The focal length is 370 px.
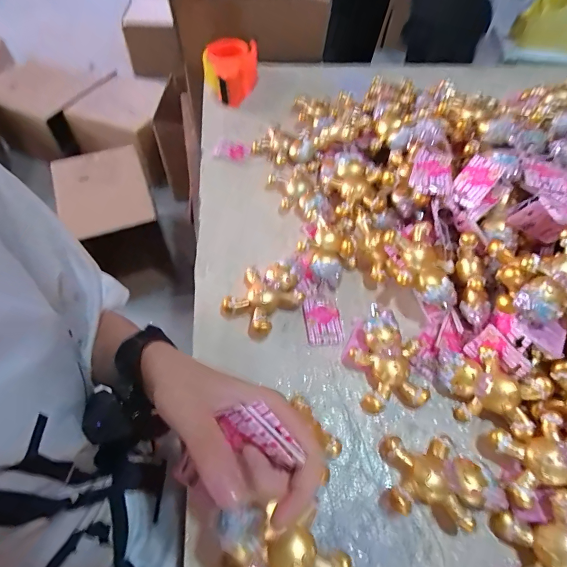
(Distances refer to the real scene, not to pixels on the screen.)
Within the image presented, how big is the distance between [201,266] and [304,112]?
0.375 m

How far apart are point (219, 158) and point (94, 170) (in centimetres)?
65.2

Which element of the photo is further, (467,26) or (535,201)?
(467,26)

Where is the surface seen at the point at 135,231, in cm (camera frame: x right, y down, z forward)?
(-43.0, -15.2, 106.0)

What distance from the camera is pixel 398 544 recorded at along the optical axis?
13.67 inches

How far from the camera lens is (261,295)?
454 millimetres

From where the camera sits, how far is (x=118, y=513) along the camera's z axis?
36.2 cm

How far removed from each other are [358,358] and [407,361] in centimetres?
6.0

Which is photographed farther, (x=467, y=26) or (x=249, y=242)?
(x=467, y=26)

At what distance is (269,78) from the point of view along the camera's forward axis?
78.6 centimetres

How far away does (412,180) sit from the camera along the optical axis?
477 millimetres

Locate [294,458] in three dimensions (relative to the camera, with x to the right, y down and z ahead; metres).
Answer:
(0.006, 0.098, 0.205)

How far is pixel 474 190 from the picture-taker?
0.451 m

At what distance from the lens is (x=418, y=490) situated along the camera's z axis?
347 millimetres

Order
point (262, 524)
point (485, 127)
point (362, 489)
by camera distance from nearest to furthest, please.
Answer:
1. point (262, 524)
2. point (362, 489)
3. point (485, 127)

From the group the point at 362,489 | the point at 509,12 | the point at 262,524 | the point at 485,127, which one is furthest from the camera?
the point at 509,12

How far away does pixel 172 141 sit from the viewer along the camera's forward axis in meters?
1.231

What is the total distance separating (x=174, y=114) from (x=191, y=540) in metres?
1.151

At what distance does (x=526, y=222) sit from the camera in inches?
17.24

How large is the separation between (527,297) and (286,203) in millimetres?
333

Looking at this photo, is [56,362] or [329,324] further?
[329,324]

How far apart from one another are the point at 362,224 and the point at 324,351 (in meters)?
0.181

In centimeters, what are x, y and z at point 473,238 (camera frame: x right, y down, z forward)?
(22.7, -5.4, 43.7)
